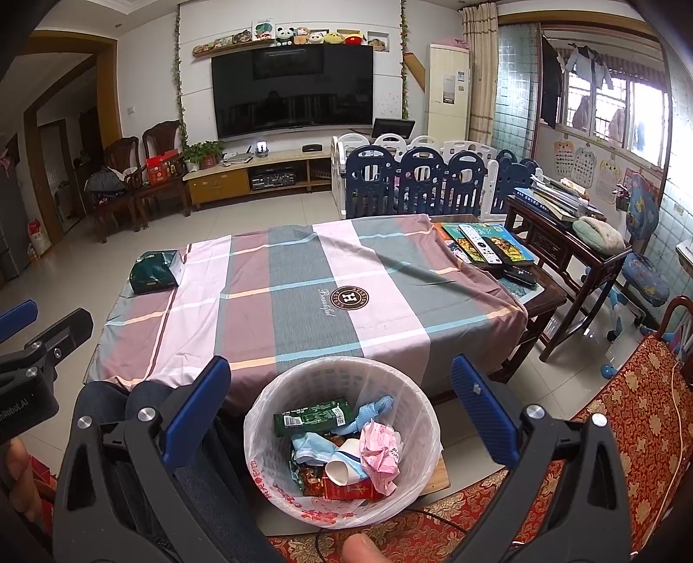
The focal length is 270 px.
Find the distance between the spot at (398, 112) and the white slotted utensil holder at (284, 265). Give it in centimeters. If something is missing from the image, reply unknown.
unknown

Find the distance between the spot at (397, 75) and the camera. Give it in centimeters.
228.1

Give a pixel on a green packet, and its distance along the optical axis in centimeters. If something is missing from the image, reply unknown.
(312, 416), 42.1cm

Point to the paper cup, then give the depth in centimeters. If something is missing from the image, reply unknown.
(342, 468), 34.5cm

